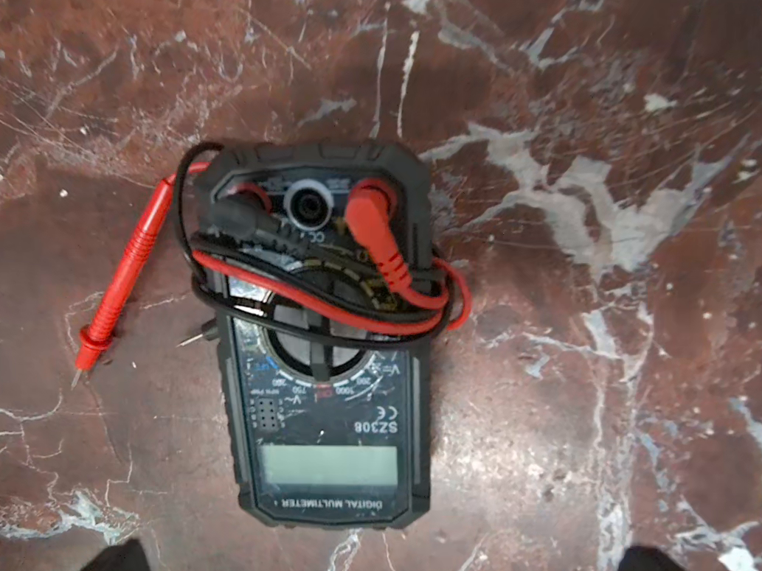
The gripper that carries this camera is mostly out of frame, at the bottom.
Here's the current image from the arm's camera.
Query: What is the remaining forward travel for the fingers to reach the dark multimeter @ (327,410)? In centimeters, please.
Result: 6
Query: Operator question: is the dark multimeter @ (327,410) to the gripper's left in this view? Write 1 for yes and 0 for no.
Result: 1
